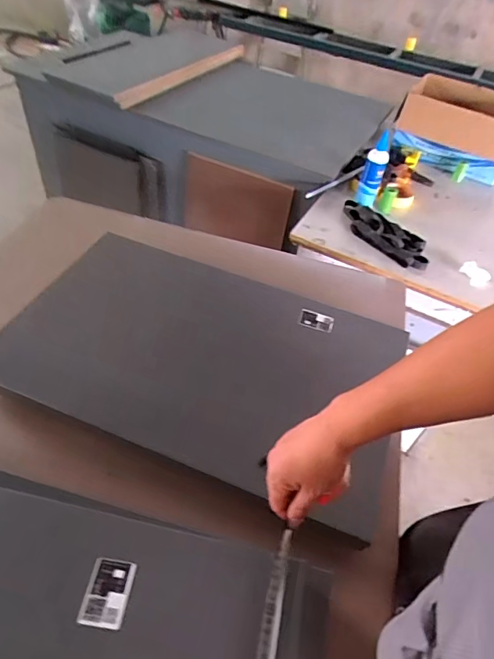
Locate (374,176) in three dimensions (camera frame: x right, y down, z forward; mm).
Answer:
(338, -407, 1185)

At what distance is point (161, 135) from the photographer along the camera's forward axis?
1341mm

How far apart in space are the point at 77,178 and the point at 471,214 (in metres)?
1.329

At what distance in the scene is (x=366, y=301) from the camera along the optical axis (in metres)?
1.119

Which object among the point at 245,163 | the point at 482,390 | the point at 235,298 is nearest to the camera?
the point at 482,390

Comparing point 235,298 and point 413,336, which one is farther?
point 413,336

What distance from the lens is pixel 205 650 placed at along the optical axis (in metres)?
0.501

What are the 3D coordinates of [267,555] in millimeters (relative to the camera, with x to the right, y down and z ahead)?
(27, 293, 579)

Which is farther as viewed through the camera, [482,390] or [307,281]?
[307,281]

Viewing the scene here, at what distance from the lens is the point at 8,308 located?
1.039 meters

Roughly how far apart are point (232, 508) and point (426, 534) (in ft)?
0.893

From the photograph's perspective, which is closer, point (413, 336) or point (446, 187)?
point (413, 336)

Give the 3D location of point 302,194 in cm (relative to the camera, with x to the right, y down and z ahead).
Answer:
(15.9, -38.3, 126.4)

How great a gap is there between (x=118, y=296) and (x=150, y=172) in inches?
35.24

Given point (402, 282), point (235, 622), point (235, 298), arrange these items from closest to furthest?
point (235, 622), point (235, 298), point (402, 282)

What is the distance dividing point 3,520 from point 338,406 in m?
0.400

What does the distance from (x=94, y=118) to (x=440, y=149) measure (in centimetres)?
110.3

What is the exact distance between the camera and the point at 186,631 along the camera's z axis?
51.0cm

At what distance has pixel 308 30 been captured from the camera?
246.5 cm

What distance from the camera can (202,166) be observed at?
137.4 cm

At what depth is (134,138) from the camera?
1.412 metres

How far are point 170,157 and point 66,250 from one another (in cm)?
51.5

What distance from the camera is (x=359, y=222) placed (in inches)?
44.39
